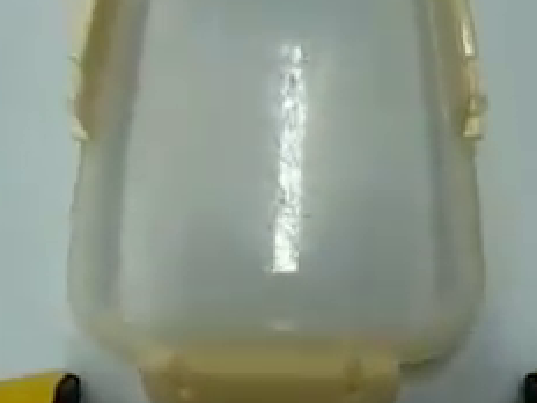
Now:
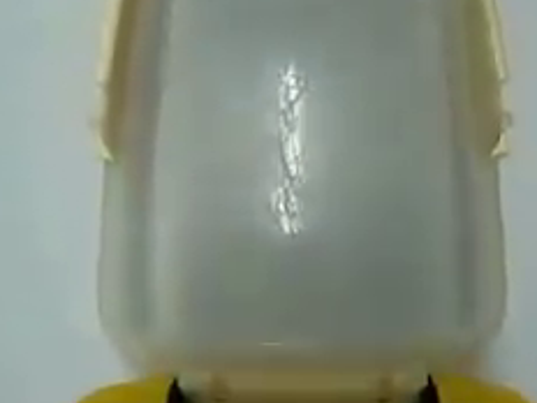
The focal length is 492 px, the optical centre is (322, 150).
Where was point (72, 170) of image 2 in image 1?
[56, 150]
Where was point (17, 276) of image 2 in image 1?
out of view
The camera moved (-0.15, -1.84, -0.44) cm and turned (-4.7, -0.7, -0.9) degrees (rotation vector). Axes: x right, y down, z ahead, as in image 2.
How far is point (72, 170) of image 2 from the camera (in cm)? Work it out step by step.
Match in image 1: (56, 150)
Lens distortion: too large to triangulate
Depth ≈ 13.9 cm
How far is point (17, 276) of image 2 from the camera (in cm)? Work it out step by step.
Match in image 1: out of view, so can't triangulate
Depth ≈ 13.0 cm
